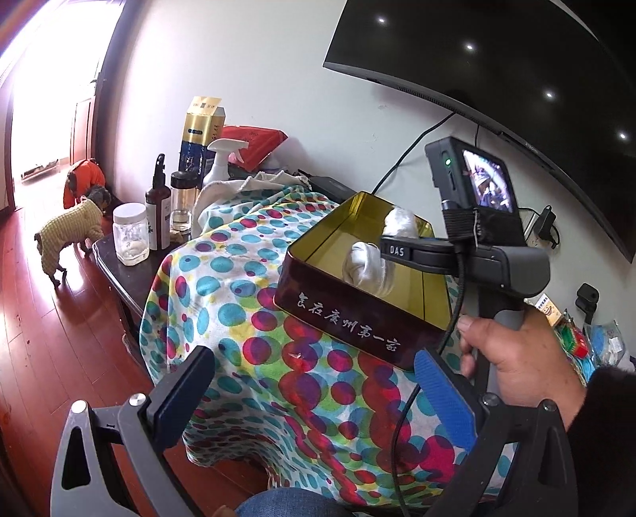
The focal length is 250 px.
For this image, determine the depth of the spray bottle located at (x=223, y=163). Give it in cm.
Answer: 46.0
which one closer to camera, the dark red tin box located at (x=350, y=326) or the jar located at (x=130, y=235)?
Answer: dark red tin box
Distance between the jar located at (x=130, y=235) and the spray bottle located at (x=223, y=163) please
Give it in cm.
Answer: 24.3
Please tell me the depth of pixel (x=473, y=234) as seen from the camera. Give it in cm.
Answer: 12.4
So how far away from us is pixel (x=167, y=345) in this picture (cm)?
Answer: 22.9
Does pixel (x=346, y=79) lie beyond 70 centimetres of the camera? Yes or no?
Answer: No.
